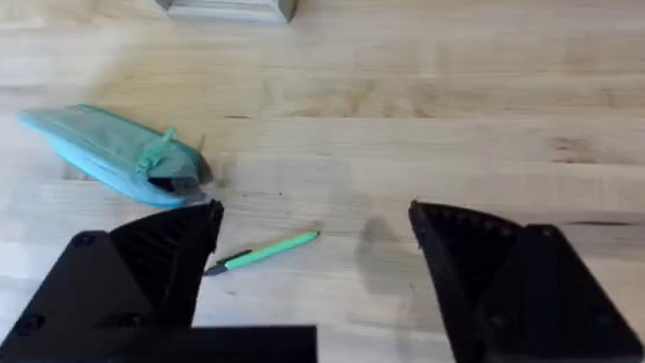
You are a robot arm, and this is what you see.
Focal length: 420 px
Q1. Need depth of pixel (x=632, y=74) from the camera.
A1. About 418 millimetres

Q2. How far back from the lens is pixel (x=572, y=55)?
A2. About 434 millimetres

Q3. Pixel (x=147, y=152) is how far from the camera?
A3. About 456 millimetres

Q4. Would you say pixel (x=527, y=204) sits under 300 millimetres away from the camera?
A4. No

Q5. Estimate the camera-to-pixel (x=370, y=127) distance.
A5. About 477 millimetres

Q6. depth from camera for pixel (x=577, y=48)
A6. About 435 millimetres

